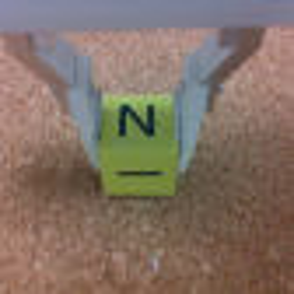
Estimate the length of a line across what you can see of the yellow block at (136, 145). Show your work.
Actual size: about 3.5 cm
Edge pixels: (99, 145), (176, 145)
Size in pixels = 176 - 99 = 77 px
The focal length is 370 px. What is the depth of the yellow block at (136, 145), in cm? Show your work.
Depth = focal length * actual size / size in pixels = 370 * 3.5 / 77 = 16.8 cm
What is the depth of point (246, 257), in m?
0.18
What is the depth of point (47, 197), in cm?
20.5
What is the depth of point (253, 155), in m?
0.22
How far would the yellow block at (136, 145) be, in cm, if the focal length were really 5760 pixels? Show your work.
Depth = focal length * actual size / size in pixels = 5760 * 3.5 / 77 = 261.8 cm
